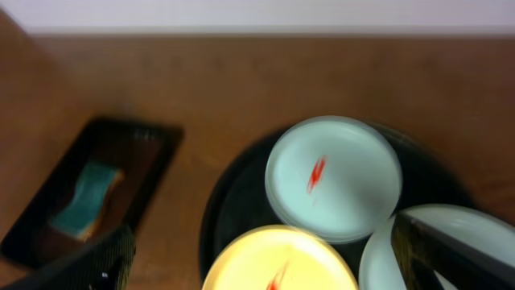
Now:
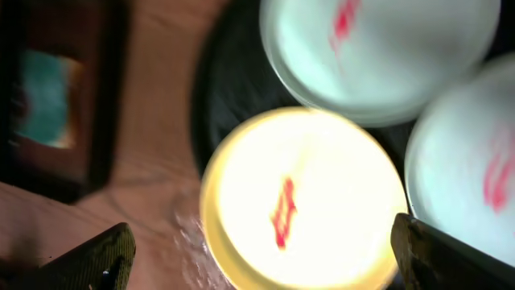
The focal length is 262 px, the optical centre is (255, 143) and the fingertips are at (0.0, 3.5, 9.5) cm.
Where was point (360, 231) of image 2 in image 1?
out of view
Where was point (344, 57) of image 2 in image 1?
[315, 197]
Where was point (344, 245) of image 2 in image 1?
out of view
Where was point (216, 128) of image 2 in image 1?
[219, 238]
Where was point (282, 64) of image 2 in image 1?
[274, 197]
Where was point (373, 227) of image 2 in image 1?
out of view
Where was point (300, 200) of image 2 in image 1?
out of view
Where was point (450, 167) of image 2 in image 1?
[391, 281]
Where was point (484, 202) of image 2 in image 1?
out of view
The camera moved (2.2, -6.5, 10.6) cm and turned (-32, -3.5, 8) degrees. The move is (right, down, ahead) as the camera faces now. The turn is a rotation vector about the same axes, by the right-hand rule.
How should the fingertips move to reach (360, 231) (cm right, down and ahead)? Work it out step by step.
Match in image 1: out of view, so can't triangulate
Estimated depth ≈ 24.4 cm
Right of the camera = (x - centre x) × depth / focal length = (360 - 255) × 24.4 / 262 = 9.8 cm
Down from the camera = (y - centre y) × depth / focal length = (231 - 143) × 24.4 / 262 = 8.2 cm
From the fingertips = (right, down, depth) - fingertips = (9.8, 8.2, 24.4) - (0.0, 3.5, 9.5) = (9.8, 4.7, 14.9) cm
Between the fingers? no
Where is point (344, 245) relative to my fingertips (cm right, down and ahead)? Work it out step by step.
Match in image 1: out of view, so can't triangulate
Estimated depth ≈ 25.1 cm
Right of the camera ≈ 8.7 cm
Down from the camera ≈ 9.8 cm
From the fingertips = (right, down, depth) - fingertips = (8.7, 9.8, 25.1) - (0.0, 3.5, 9.5) = (8.7, 6.3, 15.6) cm
Between the fingers? no
